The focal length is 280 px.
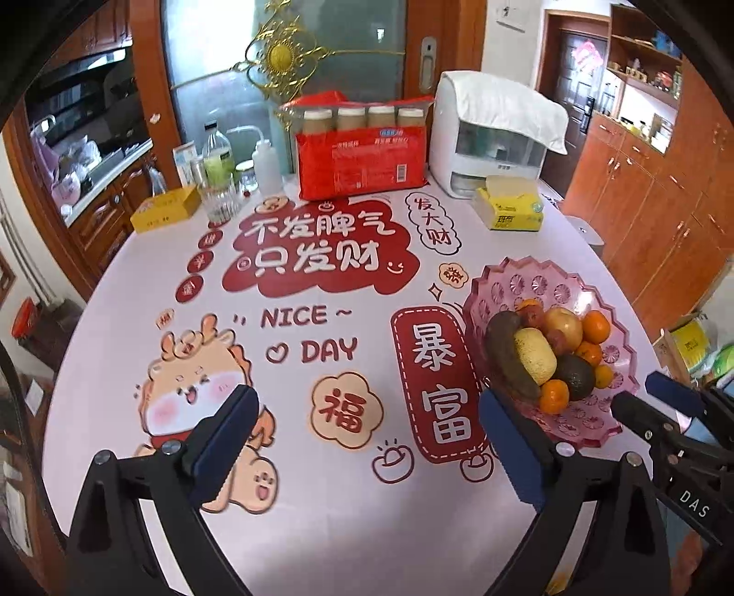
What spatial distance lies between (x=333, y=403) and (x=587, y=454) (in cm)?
33.9

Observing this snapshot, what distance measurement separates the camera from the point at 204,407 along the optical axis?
0.289 metres

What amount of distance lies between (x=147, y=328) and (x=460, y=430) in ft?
1.562

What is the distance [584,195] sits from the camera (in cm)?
151.6

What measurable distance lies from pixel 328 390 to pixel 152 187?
6.414 feet

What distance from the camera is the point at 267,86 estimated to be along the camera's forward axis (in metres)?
0.491

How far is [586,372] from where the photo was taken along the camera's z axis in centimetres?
25.6

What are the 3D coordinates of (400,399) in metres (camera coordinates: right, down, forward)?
(0.040, 0.100, 0.307)

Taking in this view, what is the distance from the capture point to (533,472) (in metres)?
0.063

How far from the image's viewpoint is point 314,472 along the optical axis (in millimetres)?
253

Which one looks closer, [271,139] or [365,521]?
[365,521]

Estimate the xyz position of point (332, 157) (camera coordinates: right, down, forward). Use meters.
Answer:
(-0.064, -0.300, 0.490)

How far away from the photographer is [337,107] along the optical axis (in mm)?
444

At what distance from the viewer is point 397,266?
0.440m

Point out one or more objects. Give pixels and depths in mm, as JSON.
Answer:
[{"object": "towel", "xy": [508, 105], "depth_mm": 393}, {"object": "yellow tissue pack", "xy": [508, 208], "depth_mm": 483}, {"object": "yellow box", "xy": [165, 208], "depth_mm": 513}, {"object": "pink scalloped plastic fruit bowl", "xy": [591, 293], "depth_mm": 328}]

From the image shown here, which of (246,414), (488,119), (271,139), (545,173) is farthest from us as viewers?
(545,173)

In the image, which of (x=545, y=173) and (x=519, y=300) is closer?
(x=519, y=300)

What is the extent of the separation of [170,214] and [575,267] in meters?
0.907
